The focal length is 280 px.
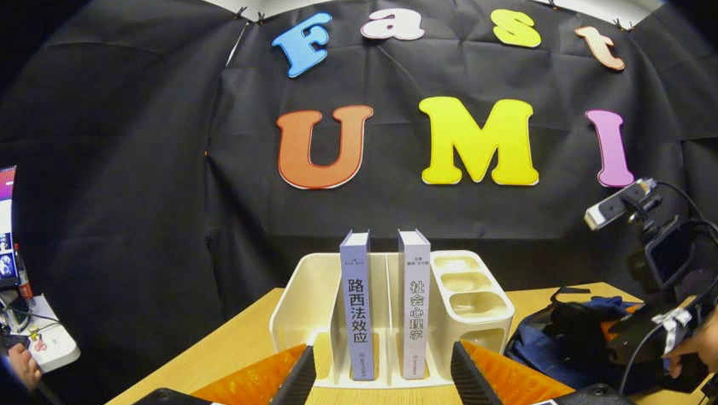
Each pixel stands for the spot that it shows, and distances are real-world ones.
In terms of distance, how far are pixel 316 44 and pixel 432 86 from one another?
0.448m

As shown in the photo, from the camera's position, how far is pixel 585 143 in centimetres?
58.8

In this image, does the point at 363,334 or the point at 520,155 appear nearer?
the point at 363,334

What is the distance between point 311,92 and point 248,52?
39.8cm

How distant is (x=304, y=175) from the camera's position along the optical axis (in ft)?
2.476

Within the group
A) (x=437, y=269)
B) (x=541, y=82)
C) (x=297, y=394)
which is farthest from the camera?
(x=541, y=82)

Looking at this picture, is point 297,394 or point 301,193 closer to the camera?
point 297,394

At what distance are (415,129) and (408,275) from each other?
1.789ft

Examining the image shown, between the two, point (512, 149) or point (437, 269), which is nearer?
point (437, 269)

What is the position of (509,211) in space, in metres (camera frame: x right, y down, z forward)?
(0.408, 0.016, 0.654)

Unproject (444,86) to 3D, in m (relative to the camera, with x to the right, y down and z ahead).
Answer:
(0.244, -0.403, 0.712)

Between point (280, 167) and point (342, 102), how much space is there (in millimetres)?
283

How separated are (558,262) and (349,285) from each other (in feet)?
2.241

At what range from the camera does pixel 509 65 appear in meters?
0.674

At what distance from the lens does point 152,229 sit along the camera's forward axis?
23.82 inches

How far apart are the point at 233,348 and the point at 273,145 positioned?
2.046ft

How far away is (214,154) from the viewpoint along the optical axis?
793 mm

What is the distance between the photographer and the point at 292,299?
0.399 meters

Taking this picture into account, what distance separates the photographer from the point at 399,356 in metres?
0.367

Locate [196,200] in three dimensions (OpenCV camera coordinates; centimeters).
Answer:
(-51.9, -2.3, 75.1)

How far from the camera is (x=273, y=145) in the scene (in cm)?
77.8

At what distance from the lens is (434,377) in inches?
11.83

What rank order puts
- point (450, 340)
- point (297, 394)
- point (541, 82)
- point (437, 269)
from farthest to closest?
point (541, 82) > point (437, 269) > point (450, 340) > point (297, 394)
